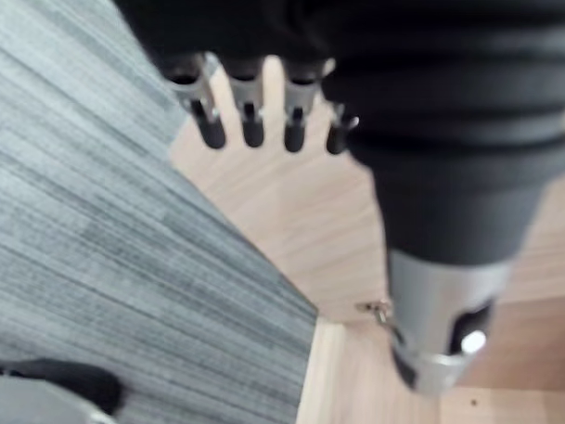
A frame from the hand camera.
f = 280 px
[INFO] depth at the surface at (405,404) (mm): 530
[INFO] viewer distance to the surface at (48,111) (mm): 396
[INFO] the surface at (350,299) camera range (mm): 443
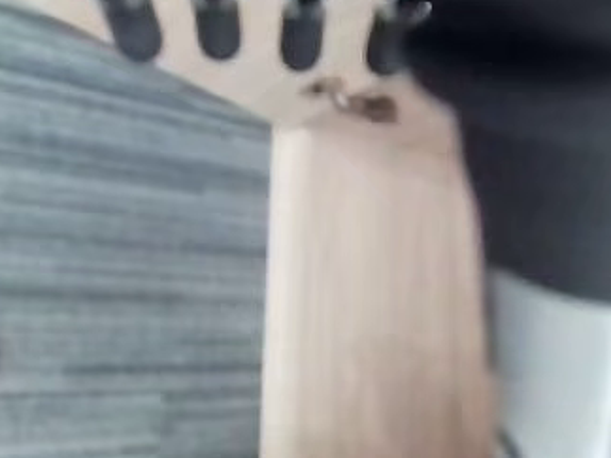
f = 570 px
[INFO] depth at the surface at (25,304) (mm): 520
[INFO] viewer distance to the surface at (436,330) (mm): 695
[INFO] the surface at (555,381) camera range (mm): 66
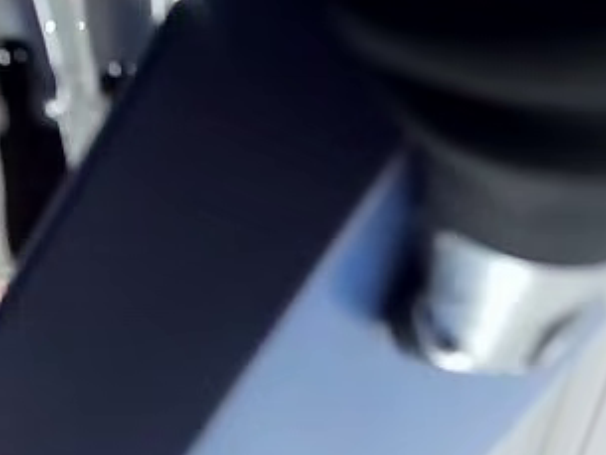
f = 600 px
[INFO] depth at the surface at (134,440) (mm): 81
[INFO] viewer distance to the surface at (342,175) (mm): 71
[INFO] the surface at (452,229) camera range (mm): 72
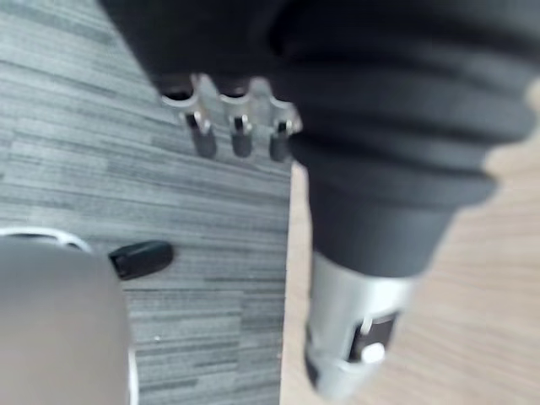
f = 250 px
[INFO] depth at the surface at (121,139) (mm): 521
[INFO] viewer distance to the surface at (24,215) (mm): 438
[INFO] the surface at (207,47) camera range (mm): 66
